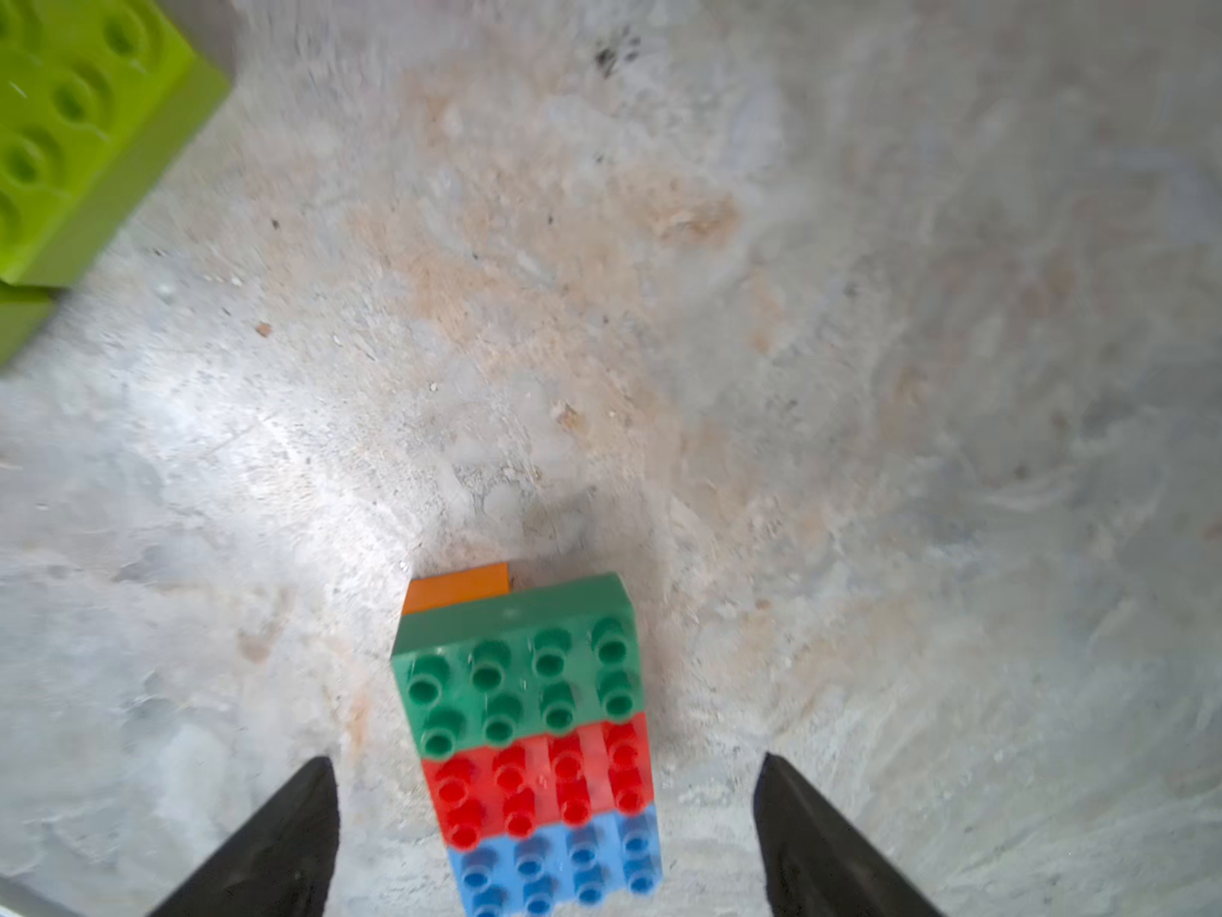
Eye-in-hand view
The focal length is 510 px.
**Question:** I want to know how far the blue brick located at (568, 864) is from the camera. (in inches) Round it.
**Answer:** 6 in

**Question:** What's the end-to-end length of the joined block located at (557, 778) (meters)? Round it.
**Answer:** 0.06 m

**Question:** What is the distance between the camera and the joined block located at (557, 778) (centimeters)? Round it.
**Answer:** 14 cm

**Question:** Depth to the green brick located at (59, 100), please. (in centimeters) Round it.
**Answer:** 11 cm

